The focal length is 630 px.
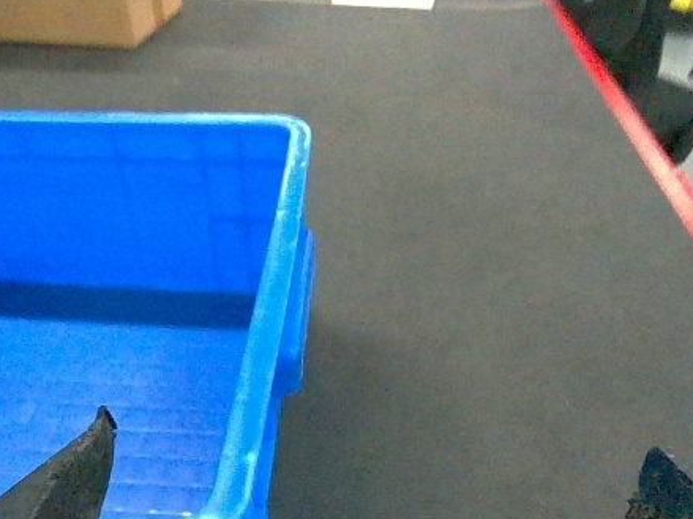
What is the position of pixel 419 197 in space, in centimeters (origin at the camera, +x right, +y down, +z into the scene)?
(8.1, -6.9, 73.8)

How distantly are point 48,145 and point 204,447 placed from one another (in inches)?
10.01

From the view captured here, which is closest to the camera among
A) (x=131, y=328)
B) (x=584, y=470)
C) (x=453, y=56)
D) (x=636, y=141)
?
(x=584, y=470)

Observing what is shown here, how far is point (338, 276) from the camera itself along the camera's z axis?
604 mm

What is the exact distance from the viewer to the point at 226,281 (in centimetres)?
53.8

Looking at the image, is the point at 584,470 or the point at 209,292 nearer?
the point at 584,470

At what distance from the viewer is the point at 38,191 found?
489mm

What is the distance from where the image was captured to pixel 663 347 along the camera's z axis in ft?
1.782

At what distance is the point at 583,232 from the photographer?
690 millimetres

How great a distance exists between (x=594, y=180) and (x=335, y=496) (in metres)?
0.546

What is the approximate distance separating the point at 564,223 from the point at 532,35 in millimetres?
648

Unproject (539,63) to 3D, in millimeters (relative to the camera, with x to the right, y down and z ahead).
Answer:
(316, -323, 1100)

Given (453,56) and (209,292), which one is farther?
(453,56)

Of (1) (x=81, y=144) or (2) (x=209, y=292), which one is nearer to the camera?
(1) (x=81, y=144)

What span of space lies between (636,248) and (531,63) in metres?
0.532

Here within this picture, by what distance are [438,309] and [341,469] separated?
197mm

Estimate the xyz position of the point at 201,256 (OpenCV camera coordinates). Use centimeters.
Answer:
(-12.2, -0.2, 52.3)

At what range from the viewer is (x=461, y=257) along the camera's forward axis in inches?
25.24

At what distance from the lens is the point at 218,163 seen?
0.468 meters

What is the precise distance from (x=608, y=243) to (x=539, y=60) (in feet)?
1.786

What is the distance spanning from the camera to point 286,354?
316 millimetres

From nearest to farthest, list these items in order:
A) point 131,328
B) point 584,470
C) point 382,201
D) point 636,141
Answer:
point 584,470 → point 131,328 → point 382,201 → point 636,141

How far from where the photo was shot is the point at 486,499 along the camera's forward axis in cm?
41.1
